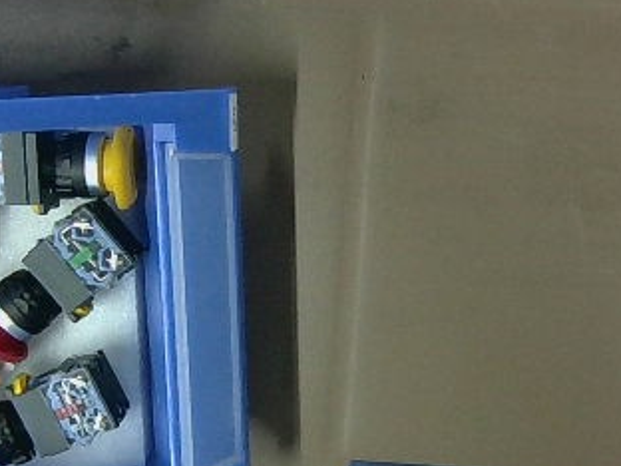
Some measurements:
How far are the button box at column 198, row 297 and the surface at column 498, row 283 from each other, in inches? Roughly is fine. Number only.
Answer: 6
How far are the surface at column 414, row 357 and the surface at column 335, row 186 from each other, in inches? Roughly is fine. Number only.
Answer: 4
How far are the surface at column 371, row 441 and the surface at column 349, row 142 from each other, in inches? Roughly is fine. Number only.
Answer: 6
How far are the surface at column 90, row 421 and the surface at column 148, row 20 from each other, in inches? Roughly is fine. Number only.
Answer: 7
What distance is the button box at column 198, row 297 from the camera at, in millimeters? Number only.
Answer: 391
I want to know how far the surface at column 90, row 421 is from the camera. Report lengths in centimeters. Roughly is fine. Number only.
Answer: 43
